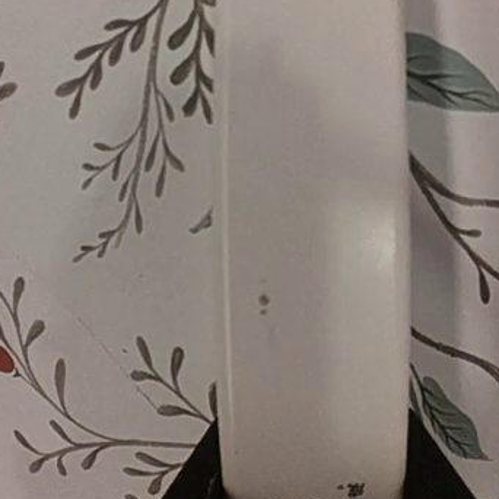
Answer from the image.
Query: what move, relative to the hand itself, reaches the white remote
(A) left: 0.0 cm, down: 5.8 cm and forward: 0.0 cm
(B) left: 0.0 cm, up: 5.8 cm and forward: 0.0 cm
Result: (B) left: 0.0 cm, up: 5.8 cm and forward: 0.0 cm
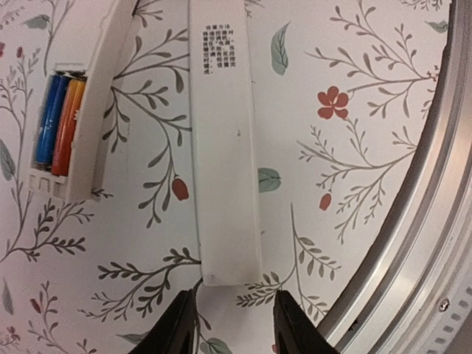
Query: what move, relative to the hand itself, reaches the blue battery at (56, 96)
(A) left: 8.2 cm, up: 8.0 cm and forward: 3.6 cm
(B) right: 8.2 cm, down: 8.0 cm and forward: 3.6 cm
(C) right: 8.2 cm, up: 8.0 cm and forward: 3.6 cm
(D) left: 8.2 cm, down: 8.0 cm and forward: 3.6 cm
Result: (A) left: 8.2 cm, up: 8.0 cm and forward: 3.6 cm
